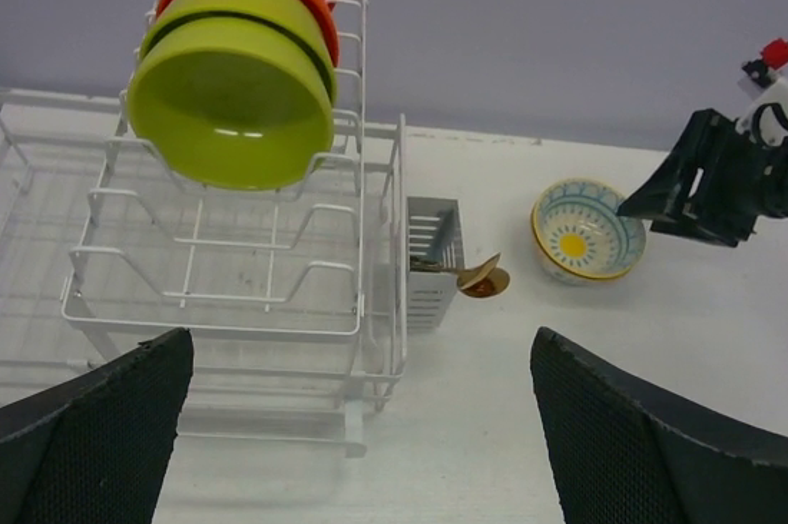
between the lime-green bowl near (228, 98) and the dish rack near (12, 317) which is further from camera the dish rack
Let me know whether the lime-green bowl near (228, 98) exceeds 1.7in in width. yes
